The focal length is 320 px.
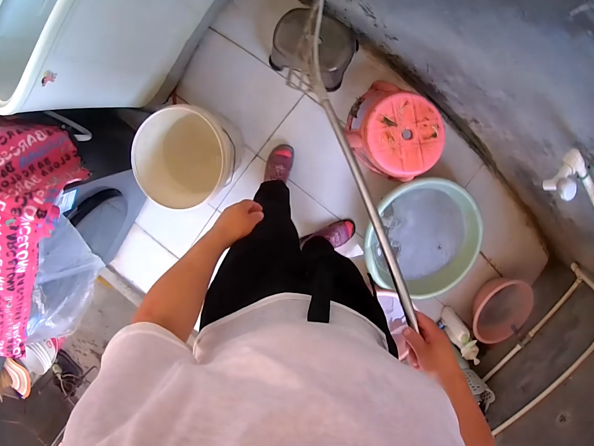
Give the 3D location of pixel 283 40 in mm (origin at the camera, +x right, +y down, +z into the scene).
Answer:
(-42, -591, 910)

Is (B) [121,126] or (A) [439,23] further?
(B) [121,126]

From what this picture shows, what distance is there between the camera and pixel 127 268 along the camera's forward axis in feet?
4.35

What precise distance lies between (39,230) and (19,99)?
28.3 centimetres

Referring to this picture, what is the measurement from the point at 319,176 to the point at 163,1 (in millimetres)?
834

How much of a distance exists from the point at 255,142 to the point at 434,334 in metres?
0.97

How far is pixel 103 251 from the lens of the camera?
1148mm

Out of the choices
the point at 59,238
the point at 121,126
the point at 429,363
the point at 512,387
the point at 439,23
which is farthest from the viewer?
the point at 121,126

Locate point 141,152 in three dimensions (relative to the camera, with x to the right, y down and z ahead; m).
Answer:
(-0.473, -0.214, 0.867)

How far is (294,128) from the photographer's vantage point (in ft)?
3.87

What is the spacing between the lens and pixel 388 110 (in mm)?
886

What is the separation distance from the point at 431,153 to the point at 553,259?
99.3 centimetres

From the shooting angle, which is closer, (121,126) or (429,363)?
(429,363)

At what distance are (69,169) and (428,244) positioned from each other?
1.28 metres

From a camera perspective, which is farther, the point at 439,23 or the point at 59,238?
the point at 59,238

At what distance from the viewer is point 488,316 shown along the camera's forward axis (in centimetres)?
132.4

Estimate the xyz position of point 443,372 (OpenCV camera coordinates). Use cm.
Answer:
(22.7, 23.1, 41.6)

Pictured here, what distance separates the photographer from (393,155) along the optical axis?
934 millimetres

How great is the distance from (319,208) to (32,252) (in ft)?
3.30

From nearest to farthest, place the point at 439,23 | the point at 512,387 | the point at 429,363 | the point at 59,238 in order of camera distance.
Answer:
the point at 429,363
the point at 439,23
the point at 59,238
the point at 512,387

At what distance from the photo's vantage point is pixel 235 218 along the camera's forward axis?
55.1 cm

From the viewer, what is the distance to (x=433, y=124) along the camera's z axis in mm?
895

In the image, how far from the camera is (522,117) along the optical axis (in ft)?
2.12
